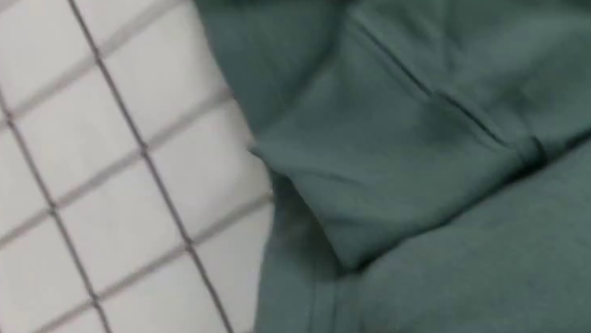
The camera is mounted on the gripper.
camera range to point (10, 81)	12.3 inches.
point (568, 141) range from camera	8.8 inches.
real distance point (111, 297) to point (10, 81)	3.8 inches.
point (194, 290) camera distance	10.9 inches.
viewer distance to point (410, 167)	9.4 inches.
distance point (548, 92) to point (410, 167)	2.0 inches.
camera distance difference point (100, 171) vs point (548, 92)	2.6 inches.
